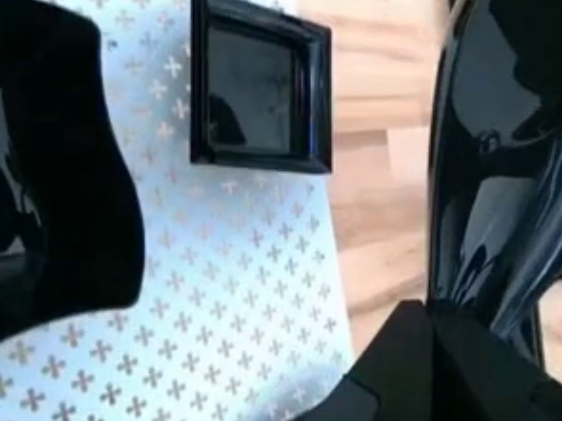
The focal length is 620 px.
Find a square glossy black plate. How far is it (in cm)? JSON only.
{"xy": [261, 50], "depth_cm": 24.6}
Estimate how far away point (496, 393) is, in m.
0.071
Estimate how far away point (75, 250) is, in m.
0.187
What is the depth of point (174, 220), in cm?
23.0
